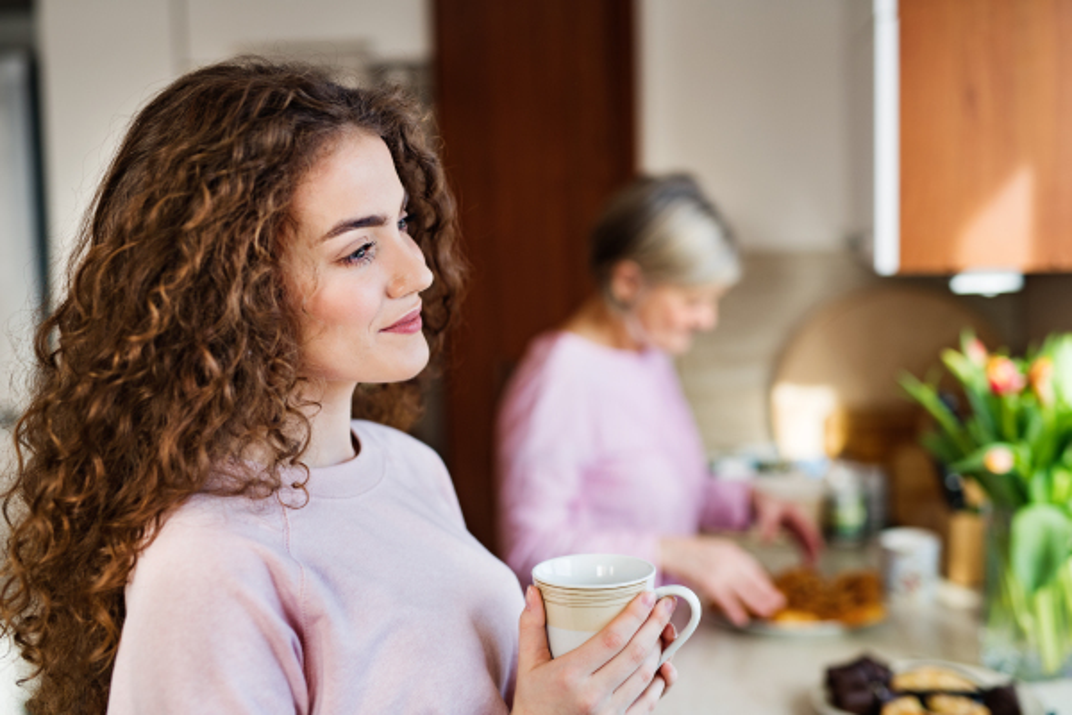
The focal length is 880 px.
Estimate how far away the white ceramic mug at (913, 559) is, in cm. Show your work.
Edge pixels: (910, 526), (910, 598)
Physical size ≈ 13.6 cm
Apparent size = 598 − 526 = 72 px
Depth = focal length × physical size / apparent size = 880 × 13.6 / 72 = 166.2 cm
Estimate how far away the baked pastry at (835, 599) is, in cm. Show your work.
Edge pixels: (776, 586), (883, 591)
Physical size ≈ 18.5 cm
Apparent size = √((883 − 776)² + (591 − 586)²) = 107 px
Depth = focal length × physical size / apparent size = 880 × 18.5 / 107 = 152.1 cm
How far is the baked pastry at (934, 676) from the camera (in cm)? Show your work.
Edge pixels: (891, 682), (975, 682)
Physical size ≈ 11.2 cm
Apparent size = 975 − 891 = 84 px
Depth = focal length × physical size / apparent size = 880 × 11.2 / 84 = 117.3 cm
